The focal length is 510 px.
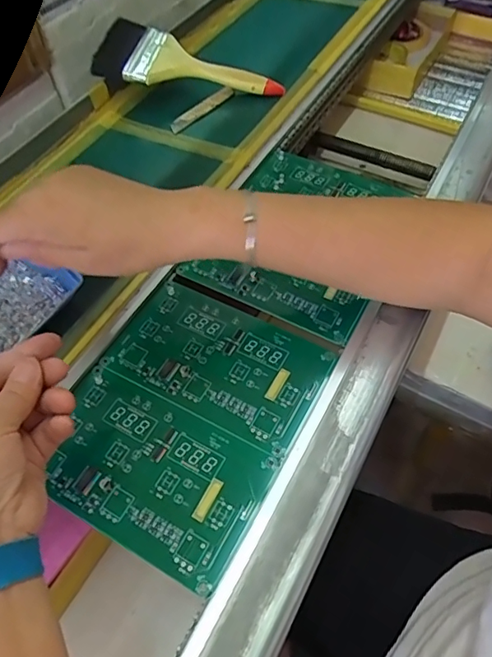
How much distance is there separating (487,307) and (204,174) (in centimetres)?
32.6

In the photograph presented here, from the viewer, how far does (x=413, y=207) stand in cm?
37.3

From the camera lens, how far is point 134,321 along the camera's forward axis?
447 mm

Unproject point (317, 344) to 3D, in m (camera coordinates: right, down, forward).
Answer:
(0.060, 0.013, 0.426)

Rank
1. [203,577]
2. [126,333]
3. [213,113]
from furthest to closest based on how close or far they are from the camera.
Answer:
1. [213,113]
2. [126,333]
3. [203,577]

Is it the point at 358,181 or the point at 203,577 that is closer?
the point at 203,577

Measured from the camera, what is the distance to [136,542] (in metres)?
0.337

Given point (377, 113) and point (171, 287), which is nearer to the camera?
point (171, 287)

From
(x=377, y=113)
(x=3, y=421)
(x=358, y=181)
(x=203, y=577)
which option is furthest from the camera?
(x=377, y=113)

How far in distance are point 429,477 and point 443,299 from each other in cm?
59.8

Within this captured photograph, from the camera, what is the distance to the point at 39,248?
13.14 inches

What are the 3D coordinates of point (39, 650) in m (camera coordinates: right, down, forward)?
(-0.096, 0.150, 0.237)

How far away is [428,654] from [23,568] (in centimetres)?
28.9

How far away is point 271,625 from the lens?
0.983ft

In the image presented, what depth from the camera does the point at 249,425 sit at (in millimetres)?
383

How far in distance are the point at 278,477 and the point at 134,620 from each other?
17.2 cm

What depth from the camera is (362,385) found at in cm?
38.7

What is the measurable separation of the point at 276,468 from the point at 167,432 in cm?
8.6

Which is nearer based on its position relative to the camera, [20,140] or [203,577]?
[203,577]

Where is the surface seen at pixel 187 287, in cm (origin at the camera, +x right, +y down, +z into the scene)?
(-5.3, -3.7, 46.6)

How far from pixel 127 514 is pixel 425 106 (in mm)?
783

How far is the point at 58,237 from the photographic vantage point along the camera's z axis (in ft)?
1.072

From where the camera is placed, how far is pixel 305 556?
1.045ft
